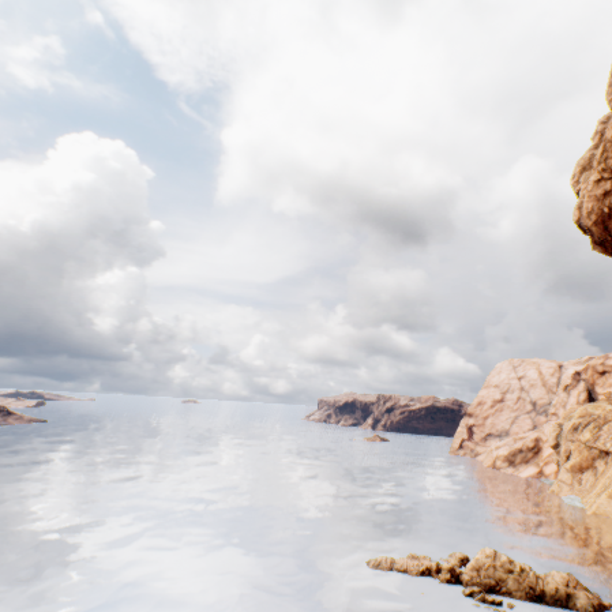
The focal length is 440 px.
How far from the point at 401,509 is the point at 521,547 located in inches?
632

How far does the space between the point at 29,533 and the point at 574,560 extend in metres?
49.7

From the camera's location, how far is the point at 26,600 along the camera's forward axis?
2963 cm

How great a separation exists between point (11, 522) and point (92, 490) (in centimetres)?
1472

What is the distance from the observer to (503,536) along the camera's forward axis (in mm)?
47075

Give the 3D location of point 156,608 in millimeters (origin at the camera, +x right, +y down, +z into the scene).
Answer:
(-9216, 18828, 29147)

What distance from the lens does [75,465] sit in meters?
74.7

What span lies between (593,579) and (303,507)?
101 ft

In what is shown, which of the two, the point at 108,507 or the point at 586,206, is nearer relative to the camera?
the point at 586,206

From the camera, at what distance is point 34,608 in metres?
28.7

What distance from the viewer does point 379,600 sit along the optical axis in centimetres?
3125

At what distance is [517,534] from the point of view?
47.8 meters

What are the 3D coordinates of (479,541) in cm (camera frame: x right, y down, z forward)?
(1789, 2392, 4492)

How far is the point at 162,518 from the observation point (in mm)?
48075

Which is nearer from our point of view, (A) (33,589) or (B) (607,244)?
(B) (607,244)

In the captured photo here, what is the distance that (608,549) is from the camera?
4416 centimetres

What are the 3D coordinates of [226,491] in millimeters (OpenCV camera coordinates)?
(-10441, 25037, 61899)

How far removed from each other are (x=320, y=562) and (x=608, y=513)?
148 feet

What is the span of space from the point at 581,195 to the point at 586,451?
203 feet

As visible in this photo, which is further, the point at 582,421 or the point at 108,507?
the point at 582,421

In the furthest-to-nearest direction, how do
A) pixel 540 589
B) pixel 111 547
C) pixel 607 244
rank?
1. pixel 111 547
2. pixel 540 589
3. pixel 607 244

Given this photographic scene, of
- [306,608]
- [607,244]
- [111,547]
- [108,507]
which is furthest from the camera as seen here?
[108,507]

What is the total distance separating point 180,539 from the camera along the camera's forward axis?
1653 inches
